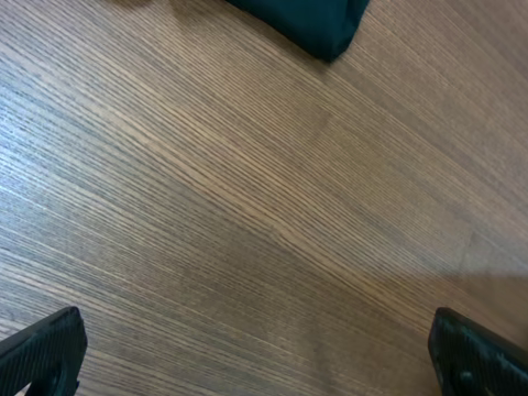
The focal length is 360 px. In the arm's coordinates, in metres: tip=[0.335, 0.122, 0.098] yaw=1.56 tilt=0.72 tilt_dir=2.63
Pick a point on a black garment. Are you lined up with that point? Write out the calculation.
Black garment: pixel (319, 22)
Where the gripper would land if it went straight down: (179, 288)
Offset right in the picture: about 0.075 m
Offset up in the picture: about 0.164 m
Picture right, in the arm's axes = (cos(yaw), sin(yaw)) = (cos(1.56), sin(1.56)) = (0.011, 1.000)
Picture up, in the arm's axes = (-sin(yaw), cos(yaw)) = (-1.000, 0.011)
Move = offset right * picture right + offset up * picture up = 0.075 * (0.011, 1.000) + 0.164 * (-1.000, 0.011) = (-0.163, 0.077) m
Goal = tip + move = (0.335, 0.122) + (-0.163, 0.077) = (0.172, 0.199) m
Length of the move = sqrt((-0.163)^2 + 0.077^2) = 0.180 m
Lined up (within 0.02 m)? 0.180 >= 0.02, so no
